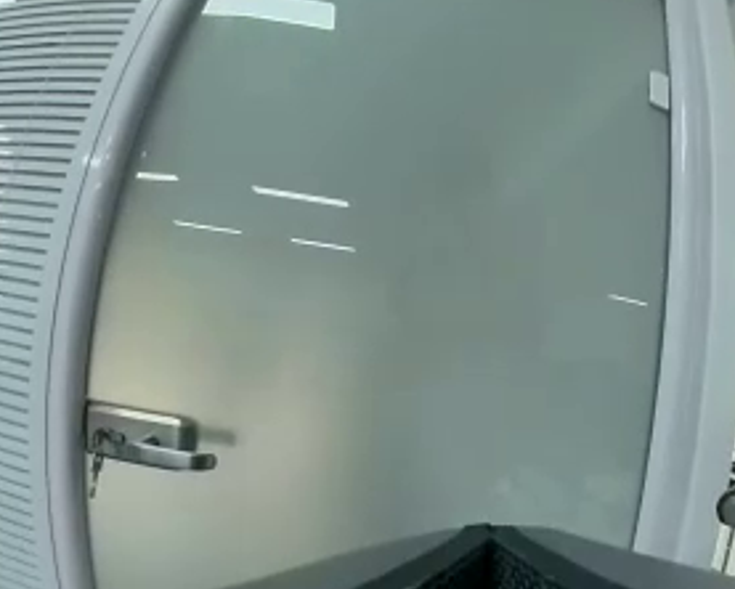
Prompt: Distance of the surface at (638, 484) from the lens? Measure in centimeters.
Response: It's about 50.1 centimeters away.

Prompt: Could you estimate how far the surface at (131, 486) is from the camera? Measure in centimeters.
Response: Around 51.9 centimeters.

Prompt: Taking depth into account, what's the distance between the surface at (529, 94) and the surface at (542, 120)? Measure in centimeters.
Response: Around 4.9 centimeters.

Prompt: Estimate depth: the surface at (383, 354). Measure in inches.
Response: About 21.1 inches.

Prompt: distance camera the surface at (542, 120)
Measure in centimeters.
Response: Depth: 56.3 centimeters.

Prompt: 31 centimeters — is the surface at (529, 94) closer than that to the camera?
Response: nope

